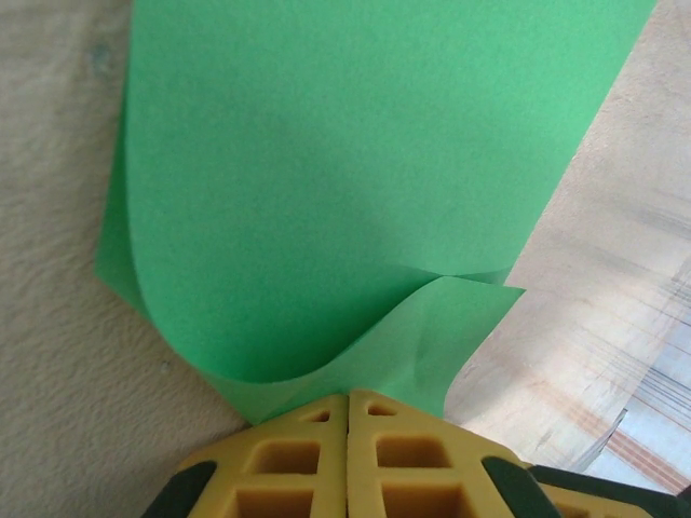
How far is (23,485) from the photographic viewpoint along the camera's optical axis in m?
0.054

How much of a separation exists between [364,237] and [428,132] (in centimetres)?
2.1

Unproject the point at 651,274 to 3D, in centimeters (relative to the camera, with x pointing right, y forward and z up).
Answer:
(18.3, 24.6, -1.1)

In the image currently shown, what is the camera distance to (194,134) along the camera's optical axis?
0.048 meters

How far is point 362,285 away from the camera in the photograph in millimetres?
79

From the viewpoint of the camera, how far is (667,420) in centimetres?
53.8

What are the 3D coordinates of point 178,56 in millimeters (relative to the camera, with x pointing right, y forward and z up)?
(-17, 44, 21)

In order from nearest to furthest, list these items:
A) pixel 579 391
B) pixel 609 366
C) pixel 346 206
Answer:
pixel 346 206, pixel 579 391, pixel 609 366

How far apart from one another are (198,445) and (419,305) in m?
0.052

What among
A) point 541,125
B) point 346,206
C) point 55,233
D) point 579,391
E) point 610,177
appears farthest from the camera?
point 579,391

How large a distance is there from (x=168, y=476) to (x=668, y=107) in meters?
0.175

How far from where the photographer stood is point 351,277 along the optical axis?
77mm

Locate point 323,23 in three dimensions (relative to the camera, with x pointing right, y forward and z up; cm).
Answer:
(-0.2, 5.2, 2.9)

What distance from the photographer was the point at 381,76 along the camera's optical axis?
0.200ft

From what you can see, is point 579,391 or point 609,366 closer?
point 579,391

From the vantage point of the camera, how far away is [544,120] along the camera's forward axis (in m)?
0.093

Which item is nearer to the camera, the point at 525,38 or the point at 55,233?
the point at 55,233

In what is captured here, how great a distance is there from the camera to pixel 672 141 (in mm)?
156

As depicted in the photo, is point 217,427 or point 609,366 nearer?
point 217,427

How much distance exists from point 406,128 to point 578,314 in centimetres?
15.6

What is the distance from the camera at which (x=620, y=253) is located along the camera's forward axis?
182mm

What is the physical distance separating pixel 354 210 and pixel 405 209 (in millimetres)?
12
